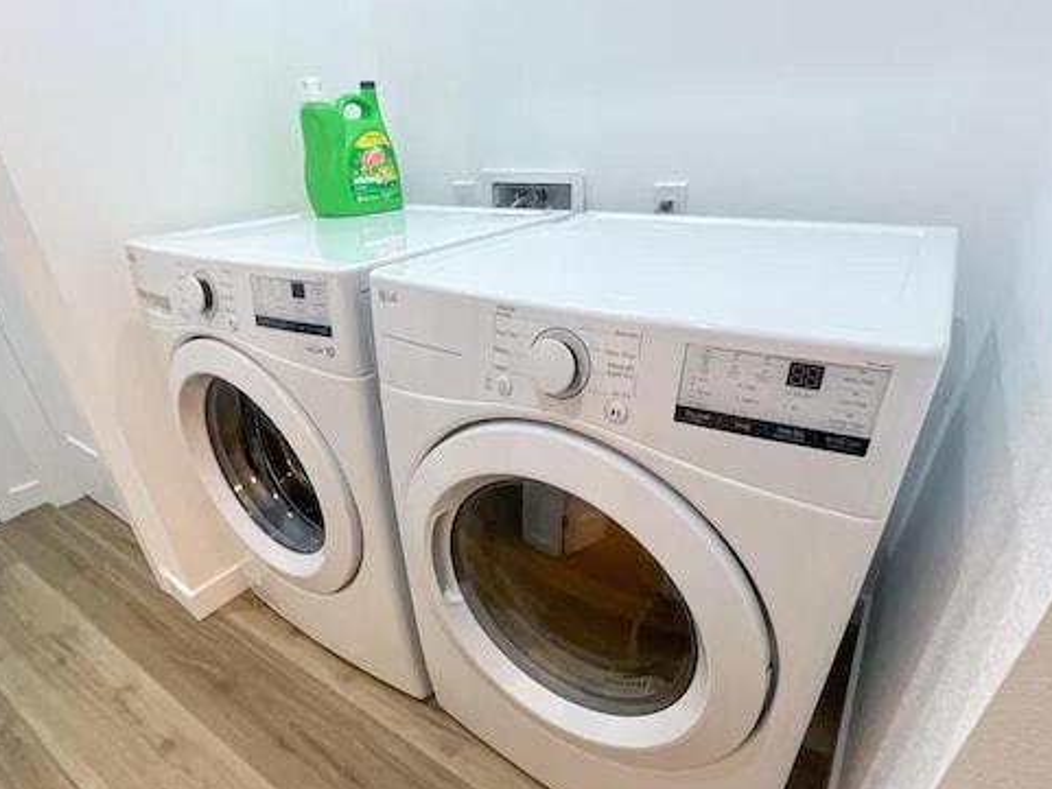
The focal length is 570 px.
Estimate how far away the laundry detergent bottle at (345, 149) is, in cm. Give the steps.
Edge pixels: (363, 80), (363, 216)
Actual size ≈ 27.4 cm
Size in the image = 216 − 80 = 136 px
Distance = focal length × actual size ÷ size in the image = 570 × 27.4 ÷ 136 = 114.8 cm
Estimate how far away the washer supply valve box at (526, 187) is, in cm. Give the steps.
Edge pixels: (482, 188), (584, 191)
Actual size ≈ 21.6 cm
Size in the image = √((584 − 482)² + (191 − 188)²) = 102 px
Distance = focal length × actual size ÷ size in the image = 570 × 21.6 ÷ 102 = 120.7 cm
